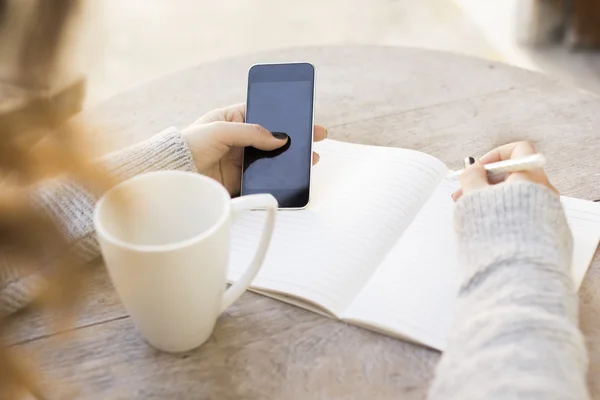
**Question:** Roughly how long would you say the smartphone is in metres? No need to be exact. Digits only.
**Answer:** 0.13

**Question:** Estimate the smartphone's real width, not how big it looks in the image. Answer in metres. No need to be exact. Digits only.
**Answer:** 0.06

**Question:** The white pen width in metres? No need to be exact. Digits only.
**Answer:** 0.01

